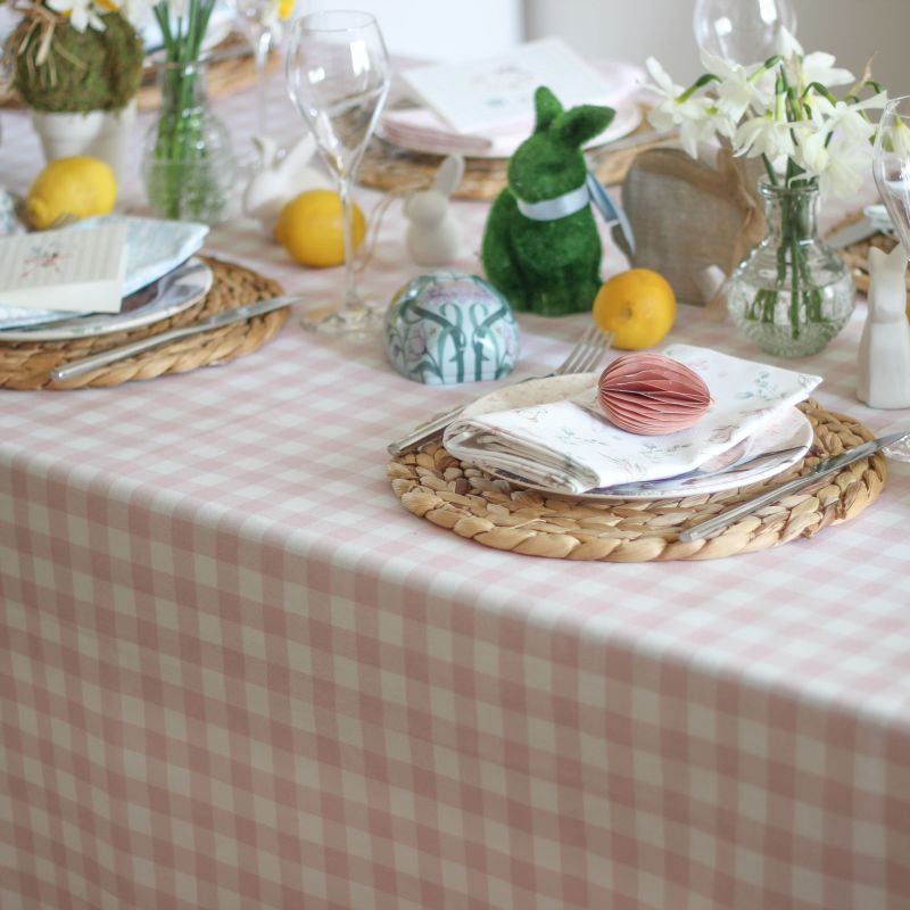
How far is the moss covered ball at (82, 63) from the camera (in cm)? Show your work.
Endpoints: (5, 55), (144, 55)
Physical size ≈ 11.7 cm
Apparent size = 144 - 5 = 139 px
Focal length ≈ 3010 px
Depth = focal length · physical size / apparent size = 3010 · 11.7 / 139 = 253.4 cm
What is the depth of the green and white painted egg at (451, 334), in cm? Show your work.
Endpoints: (384, 328), (518, 328)
Physical size ≈ 9.6 cm
Apparent size = 518 - 384 = 134 px
Depth = focal length · physical size / apparent size = 3010 · 9.6 / 134 = 215.6 cm
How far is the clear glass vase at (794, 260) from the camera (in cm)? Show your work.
Endpoints: (793, 183), (793, 358)
Physical size ≈ 12.5 cm
Apparent size = 358 - 183 = 175 px
Depth = focal length · physical size / apparent size = 3010 · 12.5 / 175 = 215.0 cm
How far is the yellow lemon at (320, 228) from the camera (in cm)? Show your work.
Endpoints: (274, 228), (366, 228)
Physical size ≈ 7.4 cm
Apparent size = 366 - 274 = 92 px
Depth = focal length · physical size / apparent size = 3010 · 7.4 / 92 = 242.1 cm
